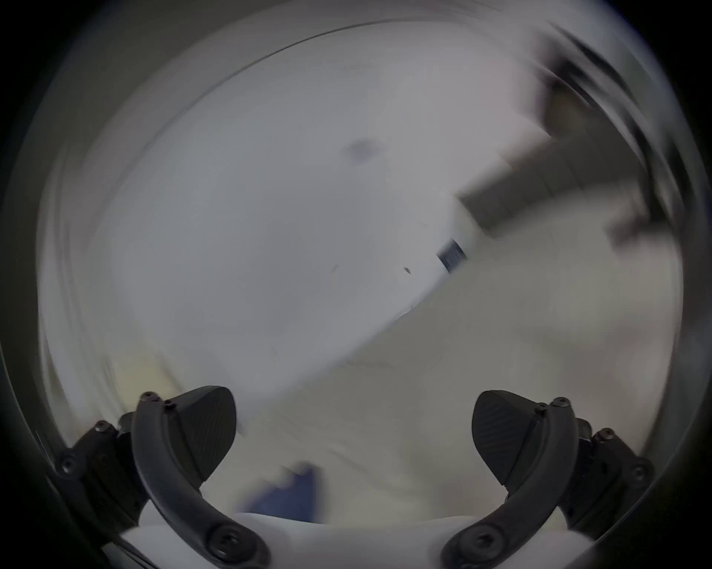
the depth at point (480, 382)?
16.2in
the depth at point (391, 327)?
42.9in
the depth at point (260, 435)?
26.6in
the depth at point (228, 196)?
44.1in
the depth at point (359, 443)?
17.4in
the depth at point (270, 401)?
39.4in
